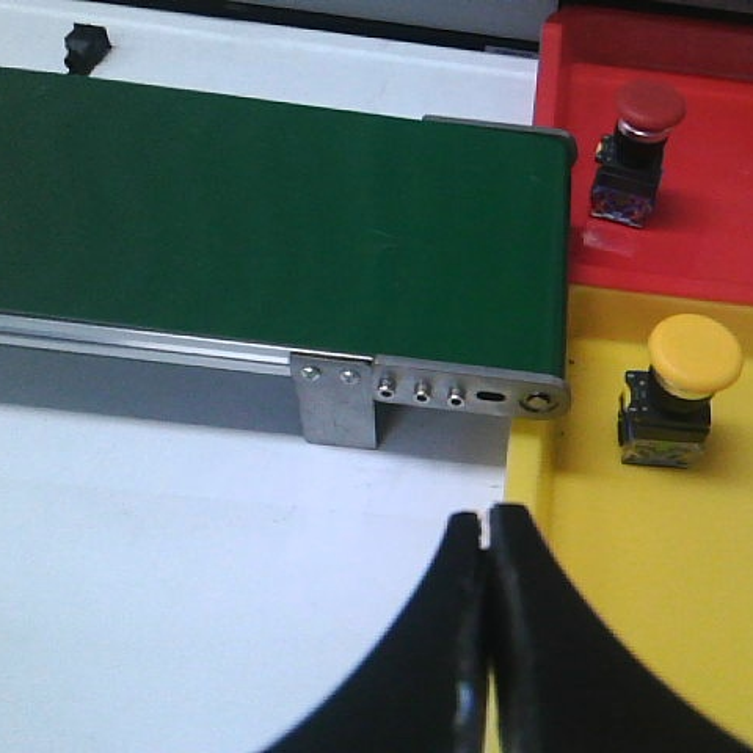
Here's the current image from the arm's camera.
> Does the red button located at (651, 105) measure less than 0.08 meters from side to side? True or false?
true
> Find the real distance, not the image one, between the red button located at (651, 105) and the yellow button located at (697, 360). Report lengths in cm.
16.3 centimeters
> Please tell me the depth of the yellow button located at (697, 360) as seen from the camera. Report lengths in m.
0.308 meters
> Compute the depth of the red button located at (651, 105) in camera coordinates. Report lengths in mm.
403 millimeters
